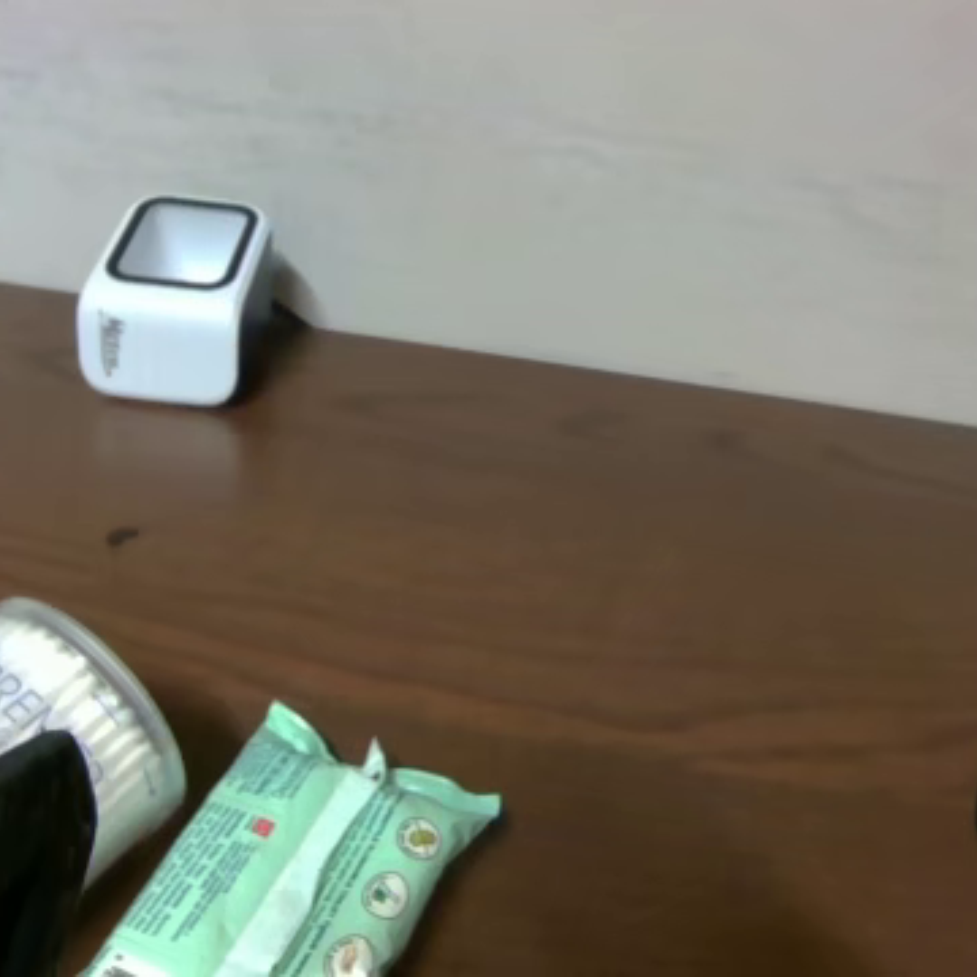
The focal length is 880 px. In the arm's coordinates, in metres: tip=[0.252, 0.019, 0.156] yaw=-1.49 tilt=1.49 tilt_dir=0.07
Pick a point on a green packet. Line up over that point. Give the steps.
Green packet: pixel (286, 894)
Spot straight below the gripper: below the picture
Error right in the picture ~ -0.050 m
Error up in the picture ~ 0.082 m
Picture right, in the arm's axes = (cos(yaw), sin(yaw)) = (cos(-1.49), sin(-1.49)) = (0.081, -0.997)
Picture up, in the arm's axes = (-sin(yaw), cos(yaw)) = (0.997, 0.081)
Move = error right * picture right + error up * picture up = -0.050 * (0.081, -0.997) + 0.082 * (0.997, 0.081) = (0.078, 0.056) m
New position = tip + move = (0.252, 0.019) + (0.078, 0.056) = (0.330, 0.075) m
Length of the move = sqrt(0.078**2 + 0.056**2) = 0.096 m
Lined up before moving (within 0.02 m)? 0.096 >= 0.02, so no
